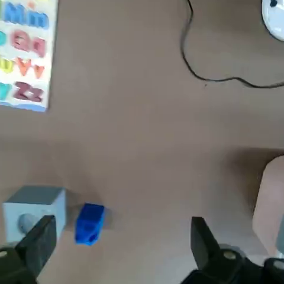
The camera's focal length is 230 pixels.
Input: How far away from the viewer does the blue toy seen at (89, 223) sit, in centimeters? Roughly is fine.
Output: About 44 cm.
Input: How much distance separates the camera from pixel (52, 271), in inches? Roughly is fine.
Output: About 21 in.
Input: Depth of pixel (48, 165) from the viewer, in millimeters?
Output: About 487 mm.
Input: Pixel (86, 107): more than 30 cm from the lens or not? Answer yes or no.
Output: Yes.
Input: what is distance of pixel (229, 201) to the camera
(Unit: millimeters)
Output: About 511 mm.
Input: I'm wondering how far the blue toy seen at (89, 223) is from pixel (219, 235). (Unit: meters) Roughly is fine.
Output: About 0.30 m.
